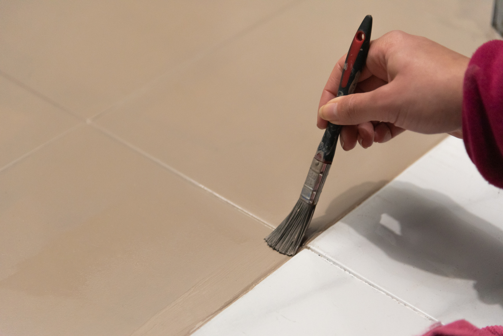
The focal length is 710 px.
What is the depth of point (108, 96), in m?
0.80
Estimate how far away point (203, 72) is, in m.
0.83
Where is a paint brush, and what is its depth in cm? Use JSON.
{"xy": [323, 152], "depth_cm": 60.8}
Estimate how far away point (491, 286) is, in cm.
59.7
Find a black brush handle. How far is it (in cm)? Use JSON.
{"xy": [346, 85], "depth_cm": 59.7}
